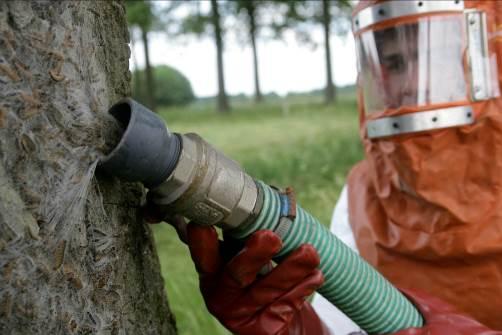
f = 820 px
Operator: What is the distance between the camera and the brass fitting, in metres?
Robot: 0.879 m
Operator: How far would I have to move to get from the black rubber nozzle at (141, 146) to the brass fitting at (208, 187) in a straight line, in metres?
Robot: 0.089 m
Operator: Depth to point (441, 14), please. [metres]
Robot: 1.163 m
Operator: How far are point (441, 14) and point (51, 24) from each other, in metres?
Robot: 0.586 m
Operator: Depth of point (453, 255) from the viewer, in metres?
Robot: 1.186 m
